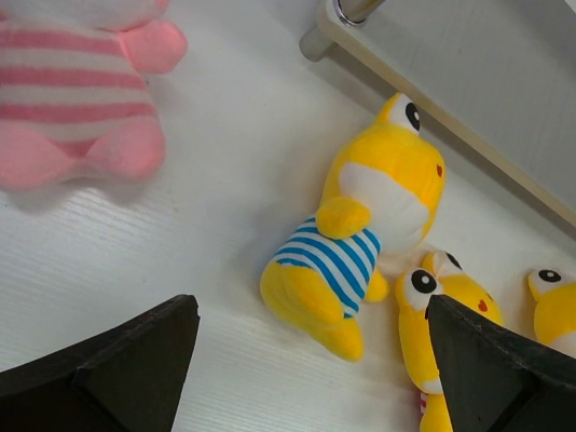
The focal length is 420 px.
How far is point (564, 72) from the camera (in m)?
0.425
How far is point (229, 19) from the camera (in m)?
0.327
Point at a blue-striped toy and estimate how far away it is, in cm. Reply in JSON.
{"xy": [386, 177], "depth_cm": 29.5}
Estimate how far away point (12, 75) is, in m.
0.210
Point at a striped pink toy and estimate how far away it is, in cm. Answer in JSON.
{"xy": [74, 115], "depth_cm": 22.1}
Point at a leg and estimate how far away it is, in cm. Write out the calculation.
Location: (19, 161)
Endpoints: (9, 191), (38, 133)
Size in pixels = sqrt((38 - 9)^2 + (191 - 133)^2) = 65 px
True size ≈ 3.4 cm
Distance = focal length * true size / size in pixels = 420 * 3.4 / 65 = 22.0 cm
